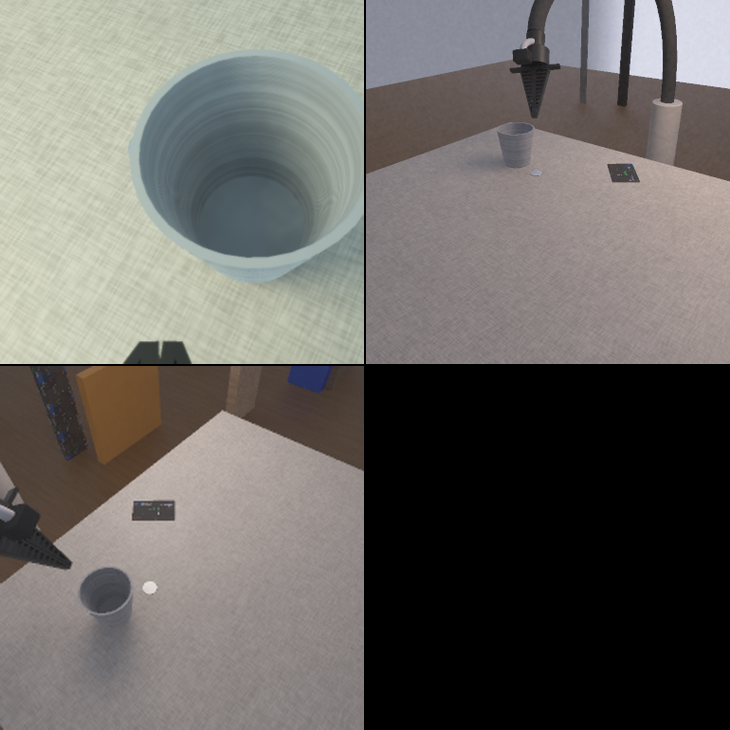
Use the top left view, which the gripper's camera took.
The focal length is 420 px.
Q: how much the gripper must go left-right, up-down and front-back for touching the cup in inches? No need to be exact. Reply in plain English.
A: The end effector reaches the cup with its fingertips after moving 1 in to the right, 2 in up and 4 in forward.
